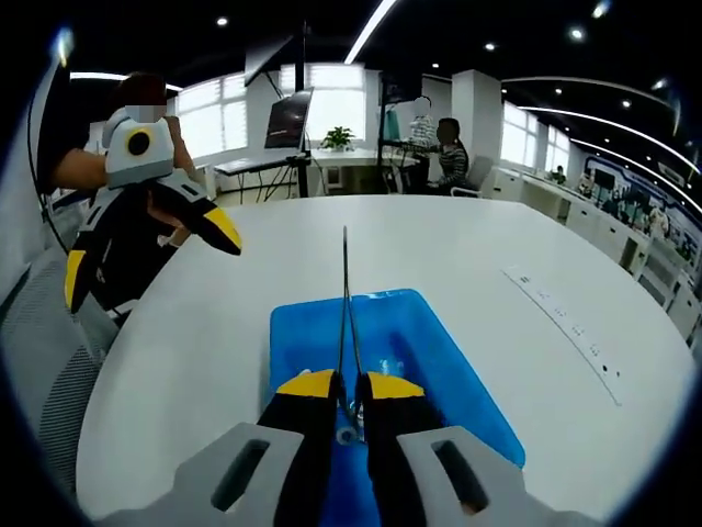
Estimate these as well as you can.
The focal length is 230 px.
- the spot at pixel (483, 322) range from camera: 0.227 metres
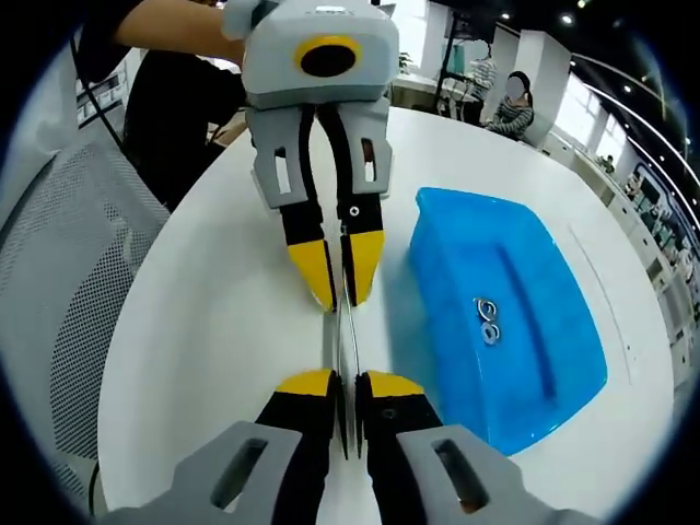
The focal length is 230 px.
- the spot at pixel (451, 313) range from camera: 0.113 metres
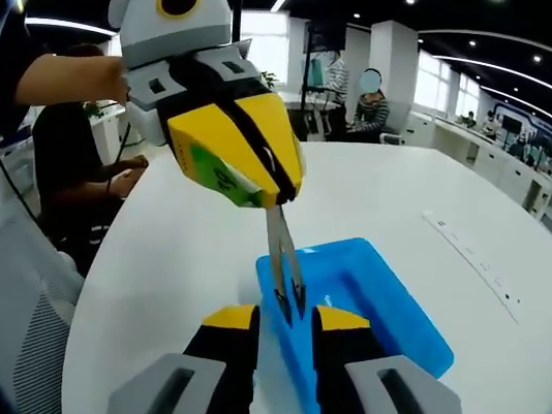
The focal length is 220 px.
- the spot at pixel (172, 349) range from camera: 0.157 metres
